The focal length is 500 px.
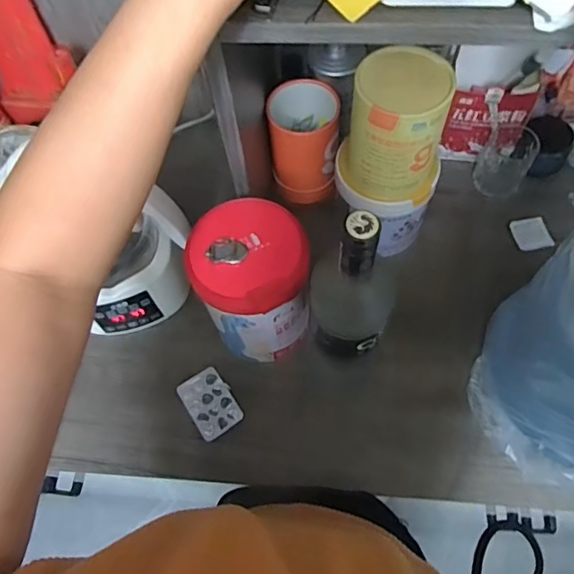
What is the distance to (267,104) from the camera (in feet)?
2.172

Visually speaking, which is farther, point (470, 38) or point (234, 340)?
point (234, 340)

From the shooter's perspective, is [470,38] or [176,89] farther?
[470,38]

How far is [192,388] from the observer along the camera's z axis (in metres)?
0.655

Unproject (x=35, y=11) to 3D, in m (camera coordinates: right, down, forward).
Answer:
(-0.346, -0.379, 0.690)

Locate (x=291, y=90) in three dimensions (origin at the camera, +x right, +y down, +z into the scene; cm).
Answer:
(0.6, -26.9, 68.5)

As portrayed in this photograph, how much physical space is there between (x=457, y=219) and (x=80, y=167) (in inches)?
24.49

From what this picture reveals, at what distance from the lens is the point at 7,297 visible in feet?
0.892

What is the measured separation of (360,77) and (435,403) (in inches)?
15.59

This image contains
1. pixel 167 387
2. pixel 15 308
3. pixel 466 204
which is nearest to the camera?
pixel 15 308

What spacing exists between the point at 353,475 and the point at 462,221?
41.0 centimetres

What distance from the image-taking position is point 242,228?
1.741 feet

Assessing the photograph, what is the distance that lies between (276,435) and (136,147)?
45.0 cm

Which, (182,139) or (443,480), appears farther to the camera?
(182,139)

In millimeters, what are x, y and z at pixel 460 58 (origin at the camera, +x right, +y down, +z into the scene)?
(237, -310, 683)

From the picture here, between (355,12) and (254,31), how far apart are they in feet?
0.257

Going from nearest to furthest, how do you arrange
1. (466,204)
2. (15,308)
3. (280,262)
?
(15,308), (280,262), (466,204)

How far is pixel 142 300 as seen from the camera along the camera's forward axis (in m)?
0.639

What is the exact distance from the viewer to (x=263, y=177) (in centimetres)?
73.1

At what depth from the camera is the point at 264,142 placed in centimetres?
68.9

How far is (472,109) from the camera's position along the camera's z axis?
69.5 cm

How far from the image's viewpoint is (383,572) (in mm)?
300

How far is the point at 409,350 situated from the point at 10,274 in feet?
1.616
